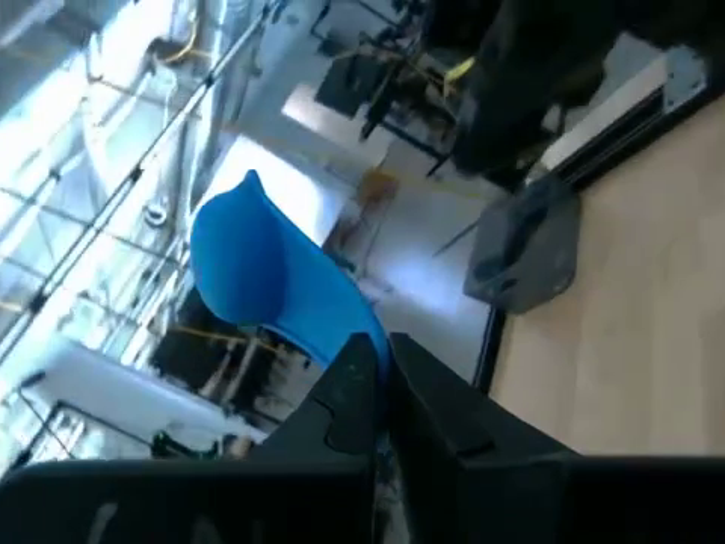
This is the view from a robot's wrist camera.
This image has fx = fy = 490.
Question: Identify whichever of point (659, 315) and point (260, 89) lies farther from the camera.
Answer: point (260, 89)

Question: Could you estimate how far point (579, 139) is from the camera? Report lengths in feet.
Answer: about 2.5 ft

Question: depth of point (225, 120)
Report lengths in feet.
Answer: about 15.3 ft

